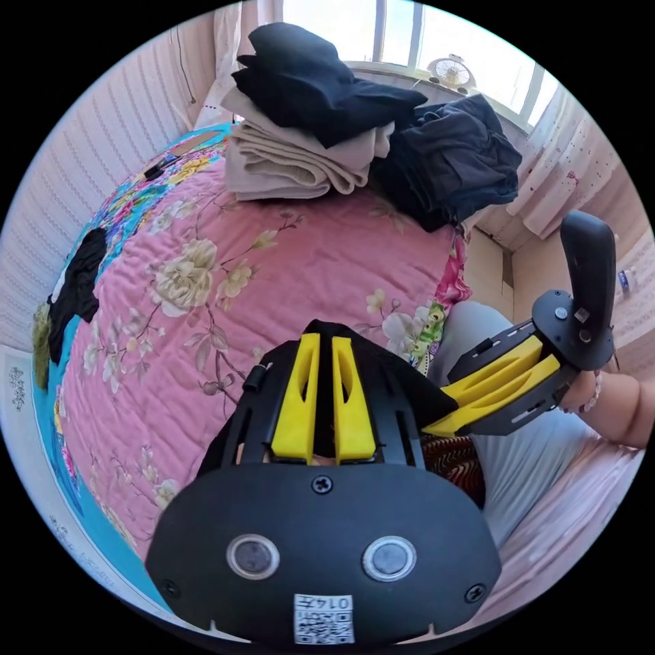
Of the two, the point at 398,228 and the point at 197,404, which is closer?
the point at 197,404

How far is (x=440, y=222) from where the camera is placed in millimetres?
427

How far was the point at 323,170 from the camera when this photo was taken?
12.44 inches

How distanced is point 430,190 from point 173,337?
683mm

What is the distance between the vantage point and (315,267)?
1.227 ft

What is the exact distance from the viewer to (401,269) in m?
0.385

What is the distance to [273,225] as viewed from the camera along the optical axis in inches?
16.21

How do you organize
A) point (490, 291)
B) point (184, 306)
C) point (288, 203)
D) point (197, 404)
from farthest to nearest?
point (490, 291)
point (288, 203)
point (184, 306)
point (197, 404)

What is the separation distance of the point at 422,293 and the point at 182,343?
522 millimetres

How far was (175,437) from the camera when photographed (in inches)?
10.65

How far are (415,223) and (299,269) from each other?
33.8 centimetres

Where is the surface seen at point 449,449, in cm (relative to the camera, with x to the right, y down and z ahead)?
(35.5, 35.3, 45.6)

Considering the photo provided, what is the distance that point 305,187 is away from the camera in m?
0.361

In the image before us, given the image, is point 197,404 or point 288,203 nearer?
point 197,404

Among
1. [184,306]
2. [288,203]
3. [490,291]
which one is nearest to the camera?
[184,306]

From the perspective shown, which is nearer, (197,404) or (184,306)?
(197,404)

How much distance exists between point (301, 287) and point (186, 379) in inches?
11.63

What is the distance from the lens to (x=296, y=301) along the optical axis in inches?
13.93

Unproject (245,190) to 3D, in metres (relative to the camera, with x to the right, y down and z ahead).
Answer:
(-0.226, -0.375, 0.392)

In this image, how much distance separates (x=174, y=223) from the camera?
424mm

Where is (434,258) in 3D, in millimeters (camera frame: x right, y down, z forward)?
(250, -182, 414)

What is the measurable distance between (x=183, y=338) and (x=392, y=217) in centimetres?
57.6

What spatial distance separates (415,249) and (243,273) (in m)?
0.394
